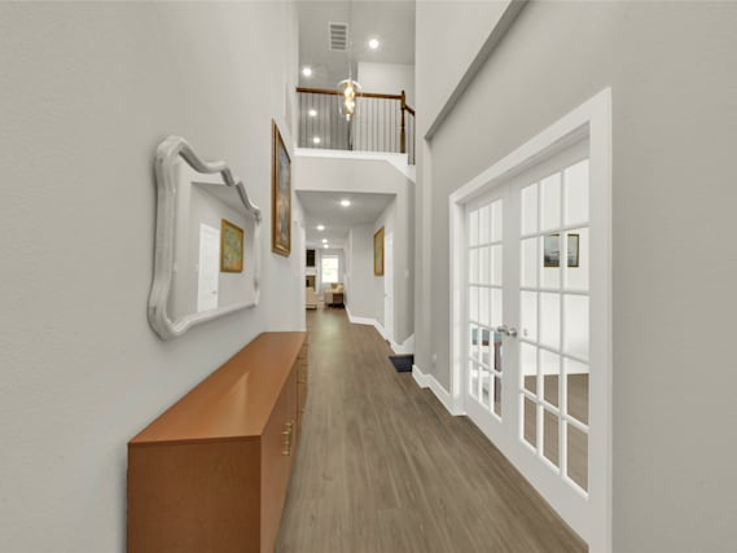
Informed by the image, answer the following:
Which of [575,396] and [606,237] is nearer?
[606,237]

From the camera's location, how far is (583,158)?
156cm

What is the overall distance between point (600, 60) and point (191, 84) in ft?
5.56

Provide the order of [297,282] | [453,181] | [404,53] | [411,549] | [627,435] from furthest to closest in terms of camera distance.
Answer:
[404,53] > [297,282] > [453,181] > [411,549] > [627,435]

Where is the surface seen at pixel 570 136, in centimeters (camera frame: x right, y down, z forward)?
(98, -67, 152)

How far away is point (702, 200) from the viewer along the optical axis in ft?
3.12

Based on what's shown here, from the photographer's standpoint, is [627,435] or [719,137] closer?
[719,137]

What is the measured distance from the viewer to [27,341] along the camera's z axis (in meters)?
0.63

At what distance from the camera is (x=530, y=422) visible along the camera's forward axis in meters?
2.14

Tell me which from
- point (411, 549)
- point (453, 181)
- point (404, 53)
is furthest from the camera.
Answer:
point (404, 53)

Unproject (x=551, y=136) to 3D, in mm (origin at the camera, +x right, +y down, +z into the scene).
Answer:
(939, -716, 1618)

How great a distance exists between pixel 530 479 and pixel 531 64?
7.96 ft

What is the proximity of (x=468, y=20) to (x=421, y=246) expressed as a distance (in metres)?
2.08

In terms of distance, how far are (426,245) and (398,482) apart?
2386mm

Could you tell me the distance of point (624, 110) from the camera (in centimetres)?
121

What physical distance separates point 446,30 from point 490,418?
3.34m

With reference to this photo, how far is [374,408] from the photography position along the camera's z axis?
3.04 meters

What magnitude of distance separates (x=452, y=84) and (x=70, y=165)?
277cm

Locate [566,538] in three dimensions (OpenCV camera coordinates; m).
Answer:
(0.96, 1.27, 1.53)

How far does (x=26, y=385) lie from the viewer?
0.63 metres

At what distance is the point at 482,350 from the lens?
8.66ft

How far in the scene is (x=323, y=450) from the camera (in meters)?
2.32

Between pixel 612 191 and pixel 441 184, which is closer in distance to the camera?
pixel 612 191
